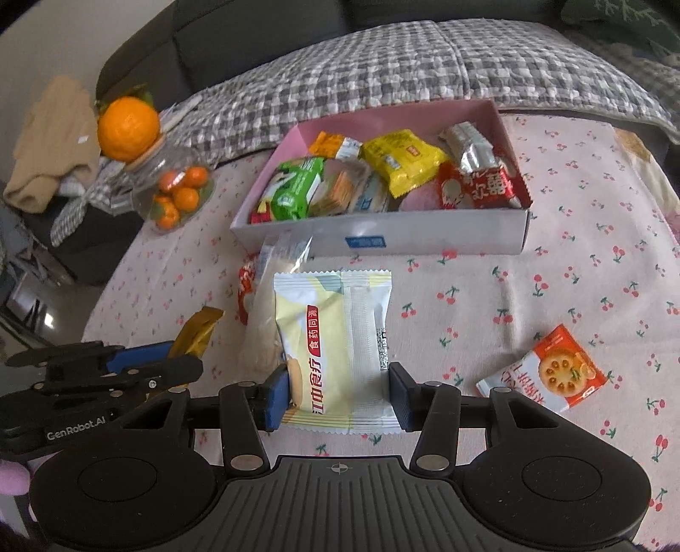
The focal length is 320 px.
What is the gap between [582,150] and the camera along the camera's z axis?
0.821 ft

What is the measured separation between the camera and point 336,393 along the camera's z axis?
127 millimetres

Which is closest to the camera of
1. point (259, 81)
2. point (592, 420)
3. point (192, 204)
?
point (592, 420)

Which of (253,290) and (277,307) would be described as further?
(253,290)

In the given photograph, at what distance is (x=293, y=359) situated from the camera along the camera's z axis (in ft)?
0.433

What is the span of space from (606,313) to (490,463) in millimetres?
191

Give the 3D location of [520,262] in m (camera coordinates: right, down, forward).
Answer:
(0.135, -0.023, 0.211)

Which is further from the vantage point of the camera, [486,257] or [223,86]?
[223,86]

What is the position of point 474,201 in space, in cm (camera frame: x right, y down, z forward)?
(9.4, -6.5, 20.4)

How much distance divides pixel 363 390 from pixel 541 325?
136mm

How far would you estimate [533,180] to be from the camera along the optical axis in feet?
0.824

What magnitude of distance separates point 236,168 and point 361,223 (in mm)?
310

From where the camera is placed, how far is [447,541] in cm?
3.6

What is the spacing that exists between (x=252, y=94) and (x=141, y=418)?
1.737ft

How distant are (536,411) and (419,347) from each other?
13.5cm

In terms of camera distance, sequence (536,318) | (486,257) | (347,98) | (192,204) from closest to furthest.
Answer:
(536,318)
(486,257)
(347,98)
(192,204)

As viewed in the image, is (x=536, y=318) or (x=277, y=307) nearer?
(x=277, y=307)

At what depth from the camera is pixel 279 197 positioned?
276 millimetres

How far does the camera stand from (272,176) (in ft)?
1.038

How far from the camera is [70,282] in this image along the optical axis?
4.479 feet

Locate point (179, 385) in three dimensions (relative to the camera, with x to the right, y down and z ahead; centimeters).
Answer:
(-9.8, 5.6, 17.1)

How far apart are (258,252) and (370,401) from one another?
0.207 m

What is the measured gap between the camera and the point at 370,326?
13.7 centimetres
